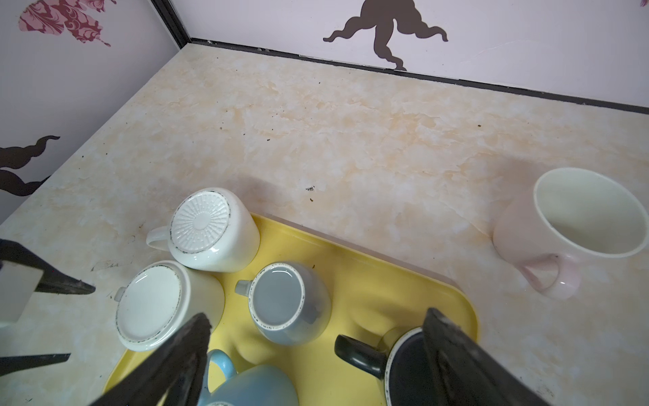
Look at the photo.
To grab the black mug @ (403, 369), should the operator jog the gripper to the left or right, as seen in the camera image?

right

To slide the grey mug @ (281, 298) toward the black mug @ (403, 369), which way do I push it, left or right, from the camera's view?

right

